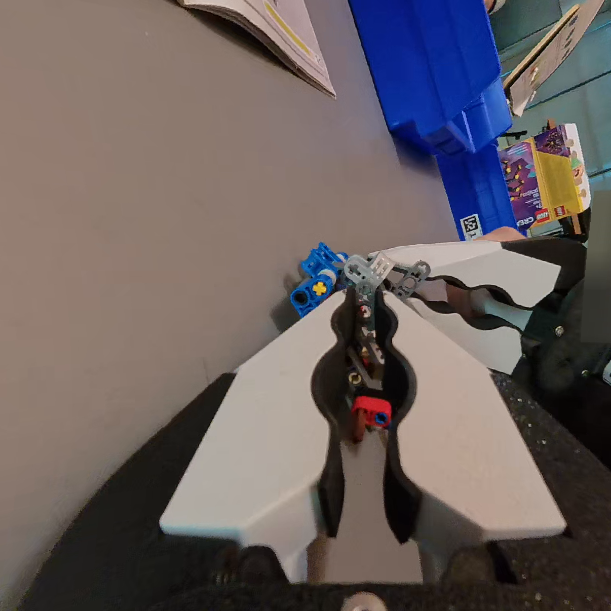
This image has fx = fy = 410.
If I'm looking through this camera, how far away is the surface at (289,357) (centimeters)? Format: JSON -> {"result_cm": 10.2}
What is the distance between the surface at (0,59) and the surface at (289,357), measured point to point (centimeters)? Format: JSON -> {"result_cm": 9.3}
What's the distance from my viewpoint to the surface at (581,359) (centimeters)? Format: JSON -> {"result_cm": 21.4}
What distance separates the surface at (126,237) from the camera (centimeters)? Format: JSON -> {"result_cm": 12.0}
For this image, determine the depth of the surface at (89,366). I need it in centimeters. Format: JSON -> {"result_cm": 10.1}
